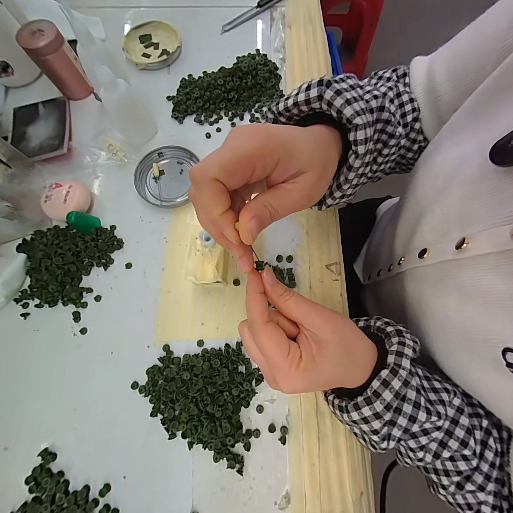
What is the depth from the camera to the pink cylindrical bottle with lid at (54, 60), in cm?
28.5
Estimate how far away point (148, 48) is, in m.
0.328
